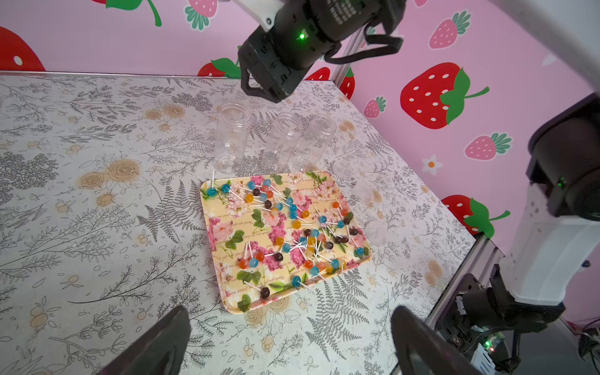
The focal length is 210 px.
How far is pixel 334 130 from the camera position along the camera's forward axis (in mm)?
607

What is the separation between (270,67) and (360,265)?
0.351 metres

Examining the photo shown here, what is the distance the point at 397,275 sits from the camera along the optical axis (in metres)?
0.424

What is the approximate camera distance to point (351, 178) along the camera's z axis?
534 millimetres

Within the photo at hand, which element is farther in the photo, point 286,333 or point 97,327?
point 286,333

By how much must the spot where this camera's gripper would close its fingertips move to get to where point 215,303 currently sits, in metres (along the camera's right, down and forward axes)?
(-0.105, 0.089, 0.190)

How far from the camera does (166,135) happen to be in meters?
0.401

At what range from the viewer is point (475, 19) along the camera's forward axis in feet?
1.711

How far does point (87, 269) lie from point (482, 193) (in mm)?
873

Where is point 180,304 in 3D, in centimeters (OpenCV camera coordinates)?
(-14.5, 13.3, 27.2)

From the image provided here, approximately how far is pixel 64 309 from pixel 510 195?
907 millimetres

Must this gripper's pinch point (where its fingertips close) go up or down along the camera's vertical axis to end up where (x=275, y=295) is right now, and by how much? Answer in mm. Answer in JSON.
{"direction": "down", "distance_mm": 91}

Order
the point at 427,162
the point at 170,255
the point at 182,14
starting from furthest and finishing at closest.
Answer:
the point at 427,162
the point at 182,14
the point at 170,255

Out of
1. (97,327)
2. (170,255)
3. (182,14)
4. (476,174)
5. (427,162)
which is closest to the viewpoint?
(97,327)

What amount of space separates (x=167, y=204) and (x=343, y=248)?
1.038ft

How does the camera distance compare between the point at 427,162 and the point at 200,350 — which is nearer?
the point at 200,350

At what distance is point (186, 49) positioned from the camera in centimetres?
49.5

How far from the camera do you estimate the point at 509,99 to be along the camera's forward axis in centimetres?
51.4

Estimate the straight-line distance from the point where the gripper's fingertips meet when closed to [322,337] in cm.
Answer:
26.7

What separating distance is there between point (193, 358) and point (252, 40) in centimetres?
33.1

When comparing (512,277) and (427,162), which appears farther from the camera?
(427,162)

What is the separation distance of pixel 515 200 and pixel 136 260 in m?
0.851

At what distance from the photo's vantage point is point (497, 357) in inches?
15.89

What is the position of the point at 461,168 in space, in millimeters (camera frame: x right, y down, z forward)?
(504, -71, 623)

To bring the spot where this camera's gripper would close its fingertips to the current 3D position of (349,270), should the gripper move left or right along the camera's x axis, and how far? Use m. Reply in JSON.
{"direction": "right", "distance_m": 0.105}

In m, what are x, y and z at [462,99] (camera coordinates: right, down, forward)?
(0.472, -0.247, 0.582)

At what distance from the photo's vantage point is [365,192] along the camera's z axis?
52.7 cm
